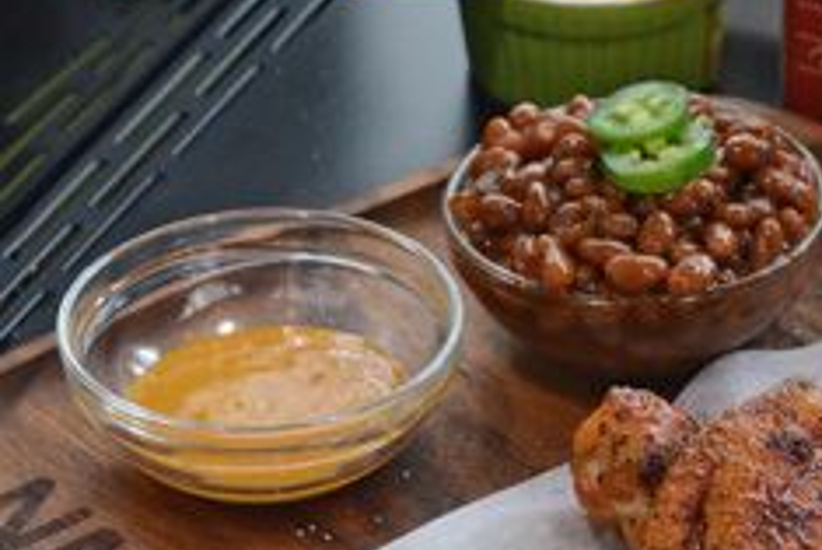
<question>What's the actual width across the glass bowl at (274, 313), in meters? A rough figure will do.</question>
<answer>Around 0.10 m</answer>
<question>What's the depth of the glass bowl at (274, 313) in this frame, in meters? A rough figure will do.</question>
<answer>Around 0.98 m</answer>
